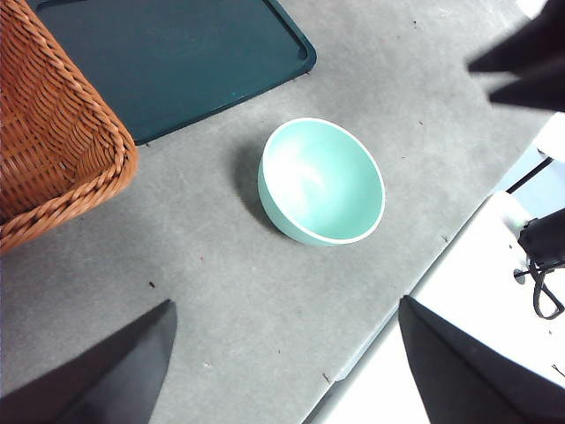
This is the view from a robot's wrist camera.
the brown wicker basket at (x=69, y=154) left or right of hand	left
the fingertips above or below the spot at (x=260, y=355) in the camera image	above
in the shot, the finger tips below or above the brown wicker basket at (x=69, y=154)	below
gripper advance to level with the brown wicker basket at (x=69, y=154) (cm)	18.6
